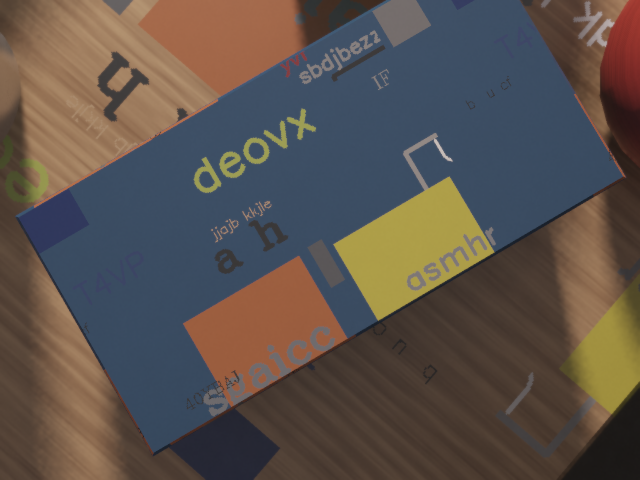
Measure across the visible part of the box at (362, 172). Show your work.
Actual size ≈ 13.2 cm
Endpoints: (84, 335), (555, 61)
Size in the image = √((555 - 84)² + (335 - 61)²) = 545 px
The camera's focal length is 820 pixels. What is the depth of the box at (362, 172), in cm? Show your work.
Depth = focal length · actual size / size in the image = 820 · 13.2 / 545 = 19.9 cm
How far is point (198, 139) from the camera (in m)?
0.200
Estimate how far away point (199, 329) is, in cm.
19.9
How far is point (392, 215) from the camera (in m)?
0.199
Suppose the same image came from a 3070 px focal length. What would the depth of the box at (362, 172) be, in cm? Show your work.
Depth = focal length · actual size / size in the image = 3070 · 13.2 / 545 = 74.4 cm
